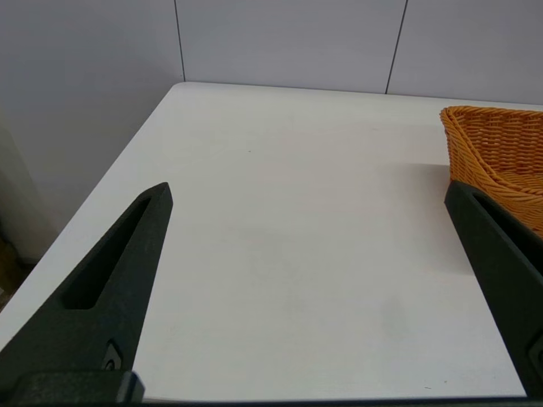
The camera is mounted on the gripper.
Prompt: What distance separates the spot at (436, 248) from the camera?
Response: Estimated at 393 mm.

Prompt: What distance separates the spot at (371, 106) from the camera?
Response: Estimated at 682 mm.

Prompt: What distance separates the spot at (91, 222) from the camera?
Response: Estimated at 400 mm.

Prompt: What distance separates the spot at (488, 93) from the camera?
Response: Estimated at 729 mm.

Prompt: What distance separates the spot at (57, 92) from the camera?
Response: Estimated at 758 mm.

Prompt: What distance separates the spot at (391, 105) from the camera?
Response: Estimated at 693 mm.

